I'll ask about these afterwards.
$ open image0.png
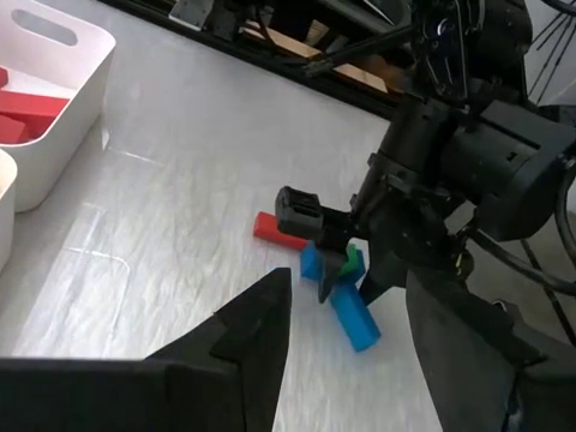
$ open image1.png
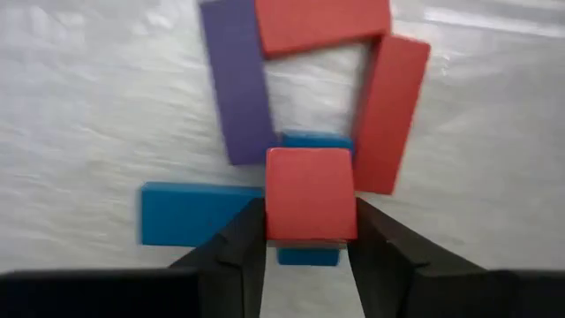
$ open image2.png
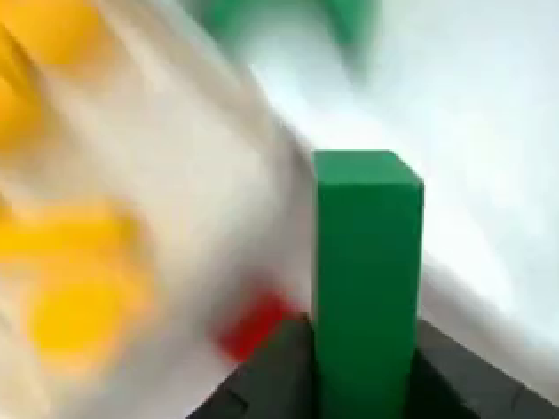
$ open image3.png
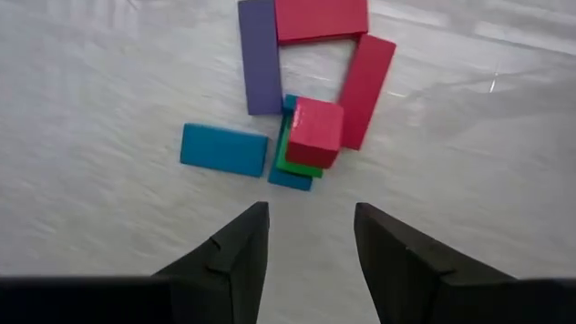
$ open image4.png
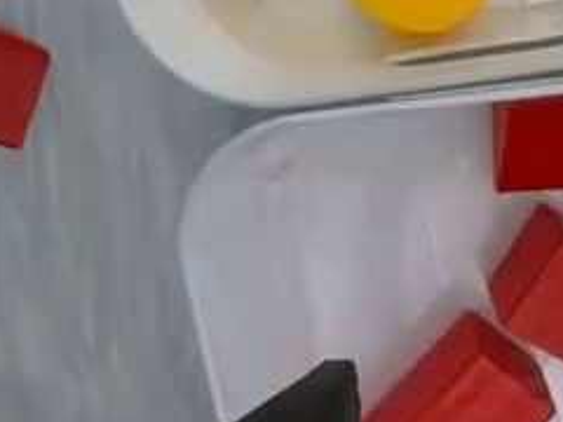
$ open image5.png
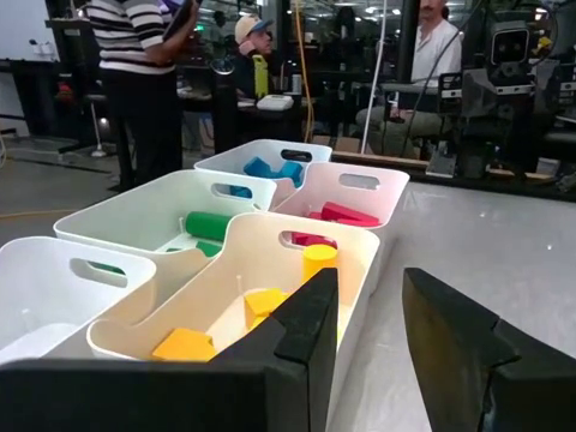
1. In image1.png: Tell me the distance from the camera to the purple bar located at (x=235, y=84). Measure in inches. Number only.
5.1
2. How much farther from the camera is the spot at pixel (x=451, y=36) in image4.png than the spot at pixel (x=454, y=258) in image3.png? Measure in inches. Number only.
3.4
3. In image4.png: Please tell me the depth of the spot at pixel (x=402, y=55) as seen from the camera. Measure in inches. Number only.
5.8
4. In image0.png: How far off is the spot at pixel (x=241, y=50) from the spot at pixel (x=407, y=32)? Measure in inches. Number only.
10.7
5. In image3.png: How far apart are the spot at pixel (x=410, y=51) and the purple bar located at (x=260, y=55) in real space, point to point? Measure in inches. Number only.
4.2
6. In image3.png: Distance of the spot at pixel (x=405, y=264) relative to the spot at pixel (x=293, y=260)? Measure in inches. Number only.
7.0
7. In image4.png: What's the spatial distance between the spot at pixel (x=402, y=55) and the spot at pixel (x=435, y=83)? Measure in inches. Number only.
0.8
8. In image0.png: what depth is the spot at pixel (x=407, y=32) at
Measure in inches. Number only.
24.7
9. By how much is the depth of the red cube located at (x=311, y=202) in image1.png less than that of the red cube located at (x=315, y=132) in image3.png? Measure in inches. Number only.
3.0
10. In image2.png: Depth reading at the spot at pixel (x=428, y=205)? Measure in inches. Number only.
8.8
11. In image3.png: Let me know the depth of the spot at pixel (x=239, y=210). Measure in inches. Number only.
9.3
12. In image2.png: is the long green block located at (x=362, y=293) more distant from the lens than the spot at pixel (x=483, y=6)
no
